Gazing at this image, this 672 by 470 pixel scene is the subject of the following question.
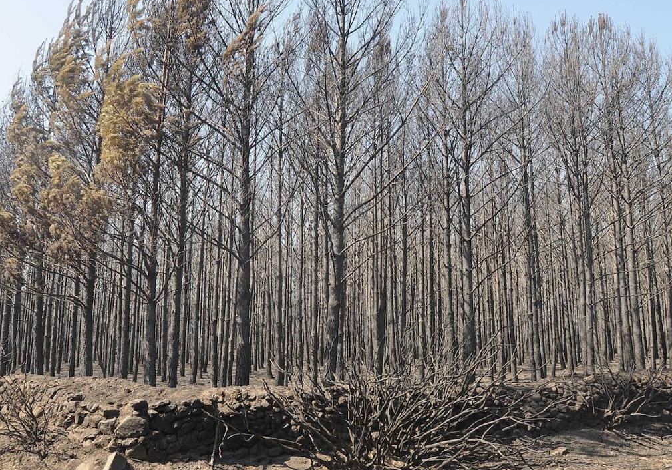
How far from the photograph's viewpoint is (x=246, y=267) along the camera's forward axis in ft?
28.9

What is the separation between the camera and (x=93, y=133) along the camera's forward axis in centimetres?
1102

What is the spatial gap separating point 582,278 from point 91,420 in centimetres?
1036

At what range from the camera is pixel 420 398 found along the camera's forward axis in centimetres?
658

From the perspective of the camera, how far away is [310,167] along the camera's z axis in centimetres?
883

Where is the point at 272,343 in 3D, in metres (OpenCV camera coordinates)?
(-2.94, 5.04, 23.66)

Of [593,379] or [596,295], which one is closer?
[593,379]

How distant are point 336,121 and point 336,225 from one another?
1759 millimetres

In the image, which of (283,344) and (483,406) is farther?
(283,344)

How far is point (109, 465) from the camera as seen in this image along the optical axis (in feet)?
19.6

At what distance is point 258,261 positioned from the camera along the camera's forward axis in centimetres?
2071

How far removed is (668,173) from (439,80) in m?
6.51

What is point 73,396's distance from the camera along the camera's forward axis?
25.0ft

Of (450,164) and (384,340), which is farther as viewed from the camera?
(384,340)

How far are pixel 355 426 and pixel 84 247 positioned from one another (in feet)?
19.6

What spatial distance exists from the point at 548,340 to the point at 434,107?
11.4 metres

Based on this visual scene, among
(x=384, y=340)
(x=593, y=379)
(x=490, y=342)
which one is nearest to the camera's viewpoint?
(x=490, y=342)

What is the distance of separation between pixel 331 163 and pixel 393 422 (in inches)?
174

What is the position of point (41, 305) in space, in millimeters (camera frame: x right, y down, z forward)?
(-7690, 1839, 13117)

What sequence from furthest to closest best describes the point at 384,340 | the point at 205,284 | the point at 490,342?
the point at 205,284 > the point at 384,340 > the point at 490,342

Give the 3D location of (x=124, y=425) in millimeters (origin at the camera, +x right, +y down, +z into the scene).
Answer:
(-2651, 2387, 6367)

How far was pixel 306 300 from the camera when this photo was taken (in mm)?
18877

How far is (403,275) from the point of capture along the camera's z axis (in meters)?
12.9
